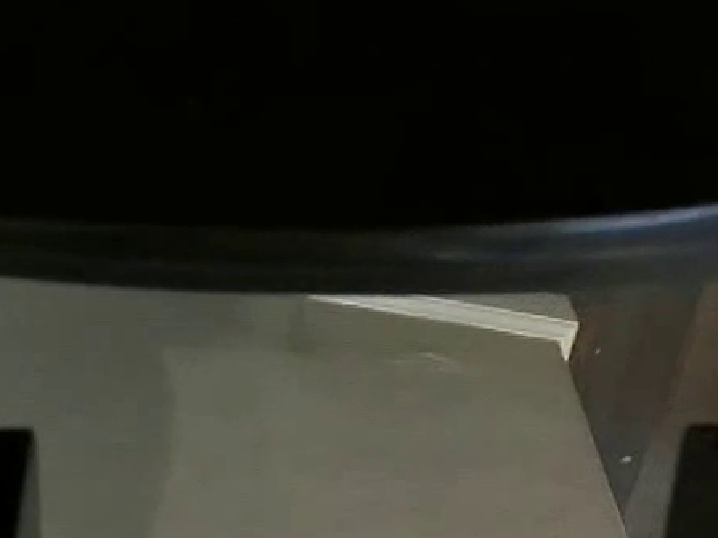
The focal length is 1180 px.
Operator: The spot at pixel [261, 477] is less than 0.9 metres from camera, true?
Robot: Yep.
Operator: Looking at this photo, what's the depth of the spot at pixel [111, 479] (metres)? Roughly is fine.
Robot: 0.63 metres.
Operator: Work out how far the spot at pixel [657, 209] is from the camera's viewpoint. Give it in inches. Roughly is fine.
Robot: 8 inches.
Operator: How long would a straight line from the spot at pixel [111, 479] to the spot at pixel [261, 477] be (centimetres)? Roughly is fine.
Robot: 9 centimetres.
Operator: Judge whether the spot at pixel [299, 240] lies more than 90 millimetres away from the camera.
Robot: Yep.
